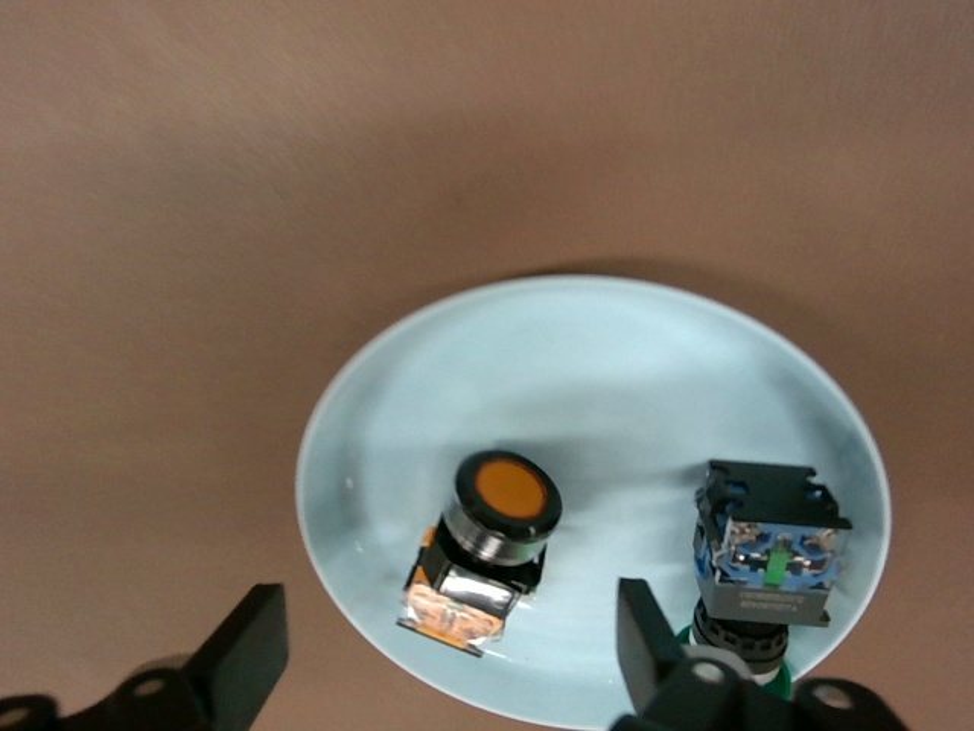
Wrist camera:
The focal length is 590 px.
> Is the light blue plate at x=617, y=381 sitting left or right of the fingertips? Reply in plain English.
I'd say right.
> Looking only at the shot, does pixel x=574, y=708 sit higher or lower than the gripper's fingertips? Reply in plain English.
In the shot, pixel x=574, y=708 appears lower than the gripper's fingertips.
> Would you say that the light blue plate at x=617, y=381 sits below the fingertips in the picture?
No.
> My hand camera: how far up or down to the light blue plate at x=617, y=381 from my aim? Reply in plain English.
Approximately 6 centimeters up.
